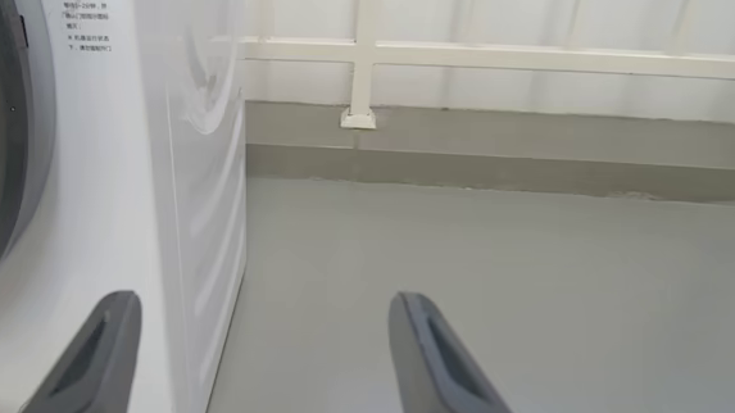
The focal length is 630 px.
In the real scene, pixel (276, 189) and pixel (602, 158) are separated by 0.62 m, point to point.
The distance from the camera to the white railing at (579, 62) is 1.28 m.
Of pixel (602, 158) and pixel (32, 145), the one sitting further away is pixel (602, 158).
